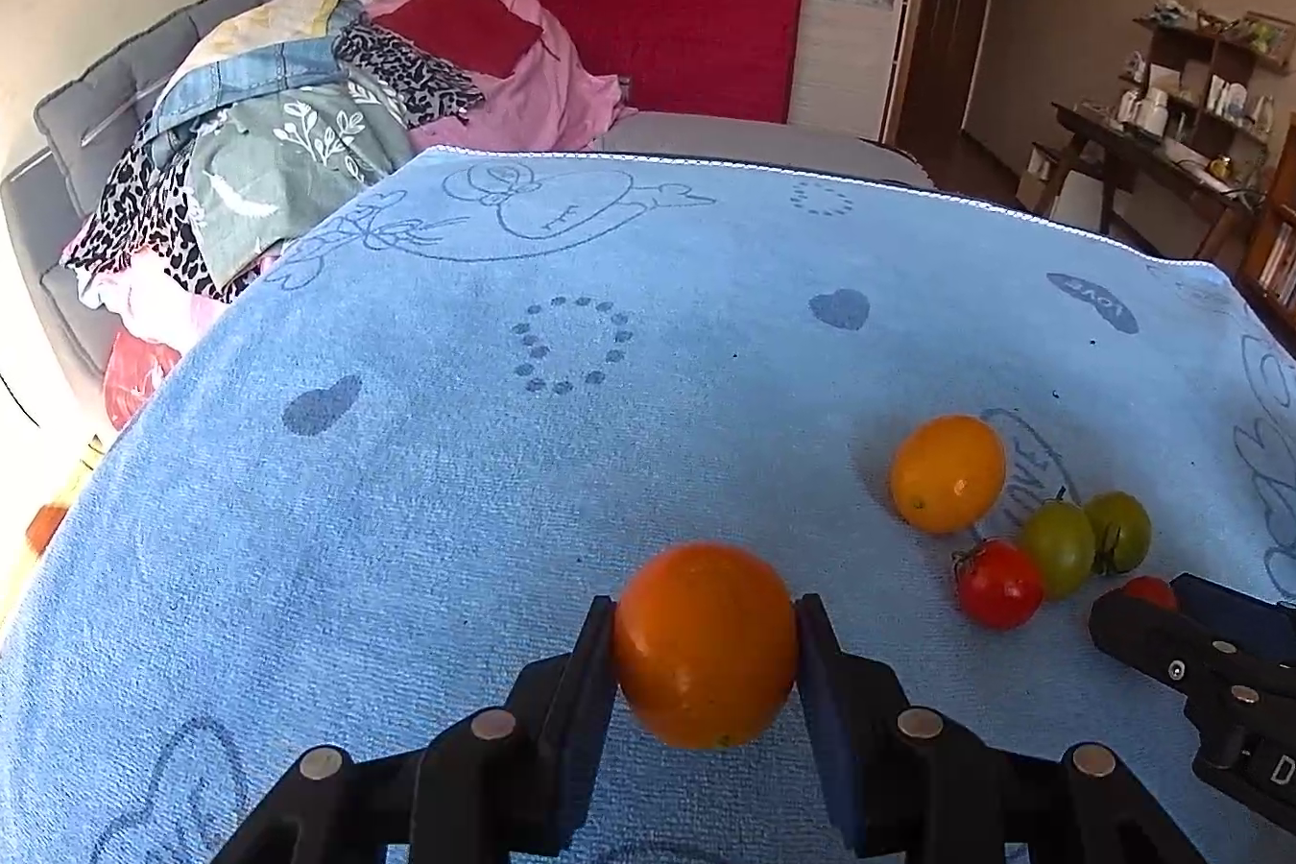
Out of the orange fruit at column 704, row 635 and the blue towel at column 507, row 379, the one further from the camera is the blue towel.
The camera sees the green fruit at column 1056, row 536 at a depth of 16.2 centimetres.
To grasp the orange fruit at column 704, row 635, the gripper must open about 3.4 centimetres.
